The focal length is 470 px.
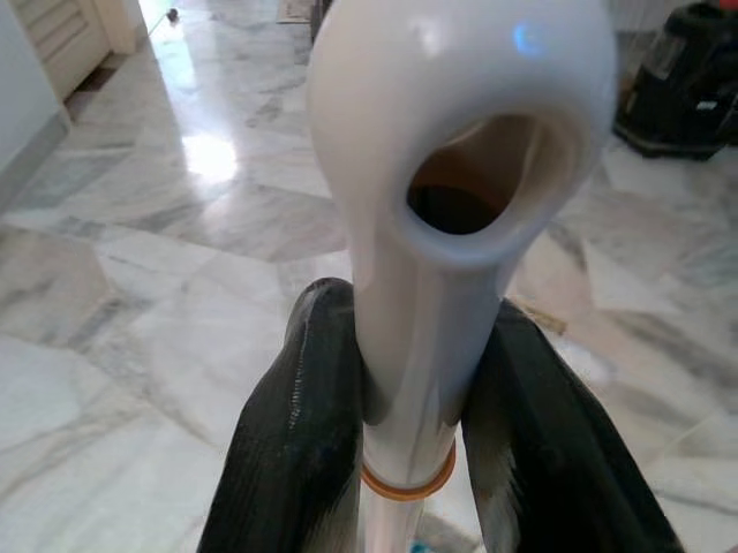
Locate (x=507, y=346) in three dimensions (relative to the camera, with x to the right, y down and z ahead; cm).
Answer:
(2.1, 1.1, 7.5)

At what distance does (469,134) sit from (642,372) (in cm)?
107.0

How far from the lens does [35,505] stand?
0.78 meters

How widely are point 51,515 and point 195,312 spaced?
1.431 feet

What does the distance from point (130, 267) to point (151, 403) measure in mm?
399

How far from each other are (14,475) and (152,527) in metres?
0.27

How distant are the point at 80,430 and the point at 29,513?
13.9 cm

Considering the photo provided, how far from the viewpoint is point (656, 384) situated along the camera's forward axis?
0.95m

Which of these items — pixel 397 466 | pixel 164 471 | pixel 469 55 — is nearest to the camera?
pixel 469 55

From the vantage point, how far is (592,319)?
1066 millimetres

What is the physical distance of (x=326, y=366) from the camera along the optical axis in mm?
66

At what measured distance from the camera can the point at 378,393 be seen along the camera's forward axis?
0.254ft

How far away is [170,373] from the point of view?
934mm

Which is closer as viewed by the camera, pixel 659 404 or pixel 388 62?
pixel 388 62

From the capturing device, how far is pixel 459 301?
2.39 inches

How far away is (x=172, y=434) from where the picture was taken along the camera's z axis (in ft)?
2.79

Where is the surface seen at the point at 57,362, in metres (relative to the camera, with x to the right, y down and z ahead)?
(-0.649, 0.174, 0.945)

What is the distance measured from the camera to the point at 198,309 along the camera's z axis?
1051mm

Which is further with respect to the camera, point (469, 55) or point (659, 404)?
point (659, 404)

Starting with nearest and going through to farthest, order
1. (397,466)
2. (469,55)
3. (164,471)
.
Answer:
(469,55) → (397,466) → (164,471)

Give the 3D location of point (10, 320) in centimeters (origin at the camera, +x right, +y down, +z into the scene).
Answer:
(-79.5, 9.6, 101.3)

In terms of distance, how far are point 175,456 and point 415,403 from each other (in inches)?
34.87
